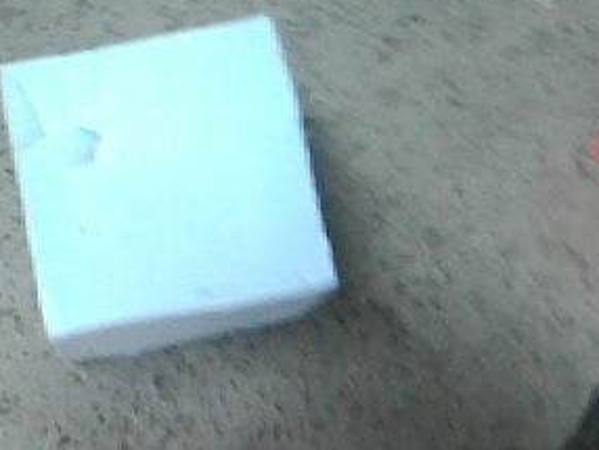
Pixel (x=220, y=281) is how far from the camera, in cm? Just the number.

21.0

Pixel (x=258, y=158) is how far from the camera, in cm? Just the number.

21.8

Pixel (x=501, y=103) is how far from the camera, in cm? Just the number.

29.5

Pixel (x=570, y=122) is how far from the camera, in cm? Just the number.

29.7

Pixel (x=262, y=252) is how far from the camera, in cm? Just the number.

21.3

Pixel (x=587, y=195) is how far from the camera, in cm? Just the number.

29.3

